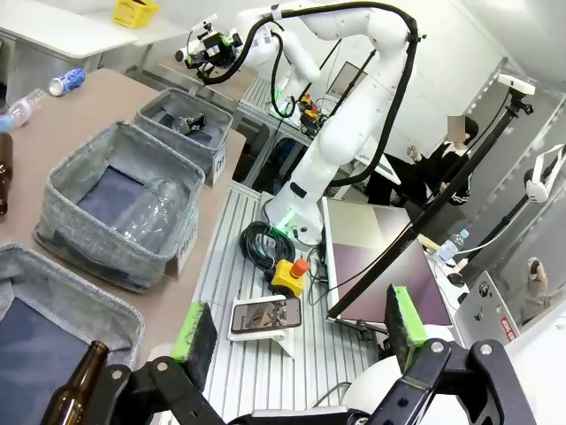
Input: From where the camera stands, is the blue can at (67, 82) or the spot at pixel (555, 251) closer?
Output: the blue can at (67, 82)
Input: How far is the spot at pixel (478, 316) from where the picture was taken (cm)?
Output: Somewhere near 83.0 cm.
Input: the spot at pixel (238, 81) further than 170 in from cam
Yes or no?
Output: No.
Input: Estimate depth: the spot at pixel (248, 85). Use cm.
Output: Approximately 204.6 cm.
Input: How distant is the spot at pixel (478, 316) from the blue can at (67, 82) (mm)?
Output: About 1352 mm, straight-line.
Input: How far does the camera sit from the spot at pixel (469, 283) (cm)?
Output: About 239.6 cm from the camera.
